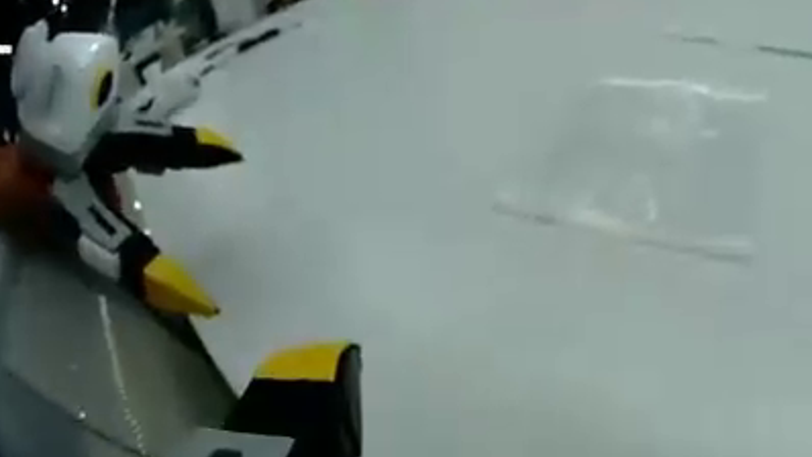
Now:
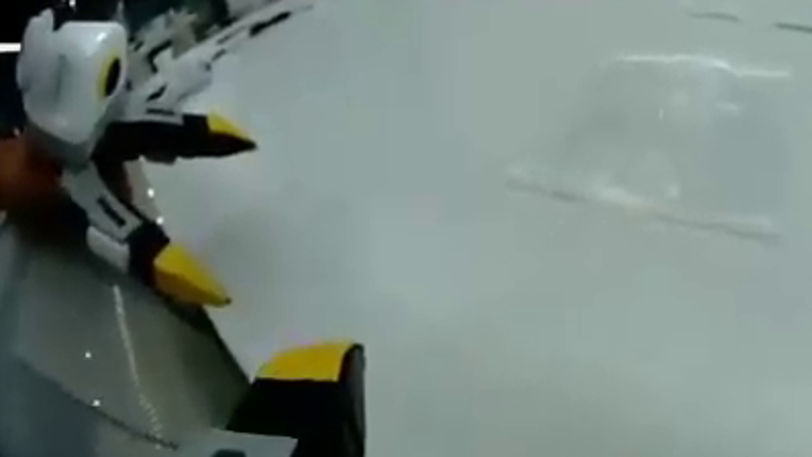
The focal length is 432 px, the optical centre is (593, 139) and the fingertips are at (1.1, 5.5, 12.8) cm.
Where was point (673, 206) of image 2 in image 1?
[653, 230]
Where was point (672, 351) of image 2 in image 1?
[653, 371]
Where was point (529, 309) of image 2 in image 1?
[514, 327]
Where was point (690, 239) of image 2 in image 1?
[670, 261]
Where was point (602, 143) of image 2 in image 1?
[586, 166]
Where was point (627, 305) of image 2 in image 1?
[609, 325]
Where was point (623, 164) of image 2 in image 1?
[605, 186]
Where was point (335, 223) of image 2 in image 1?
[322, 238]
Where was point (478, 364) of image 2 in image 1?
[465, 379]
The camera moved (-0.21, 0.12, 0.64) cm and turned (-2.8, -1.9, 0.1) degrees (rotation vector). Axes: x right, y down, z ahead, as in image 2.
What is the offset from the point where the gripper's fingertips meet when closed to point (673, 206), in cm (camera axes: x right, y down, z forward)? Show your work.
Same point in image 1: (653, 230)
Lens distortion: small
With the camera's turn undone = (653, 230) rotated by (2.8, 1.9, -0.1) degrees = (667, 208)
Parallax in x = 667 - 673 = -6 px, too small to triangulate
Estimated depth ≈ 25.1 cm
Right of the camera = (x - centre x) · depth / focal length = (673 - 593) · 25.1 / 432 = 4.6 cm
Down from the camera = (y - centre y) · depth / focal length = (206 - 139) · 25.1 / 432 = 3.9 cm
Offset = (right, down, depth) - fingertips = (4.6, 3.9, 25.1) - (1.1, 5.5, 12.8) = (3.5, -1.6, 12.3) cm
Would the fingertips close on that exact spot? no
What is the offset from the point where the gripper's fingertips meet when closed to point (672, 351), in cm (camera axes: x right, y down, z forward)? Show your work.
Same point in image 1: (653, 371)
Lens distortion: too large to triangulate
Estimated depth ≈ 17.3 cm
Right of the camera ≈ 3.5 cm
Down from the camera ≈ 9.5 cm
Offset = (right, down, depth) - fingertips = (3.5, 9.5, 17.3) - (1.1, 5.5, 12.8) = (2.4, 4.0, 4.5) cm
Would the fingertips close on that exact spot? no
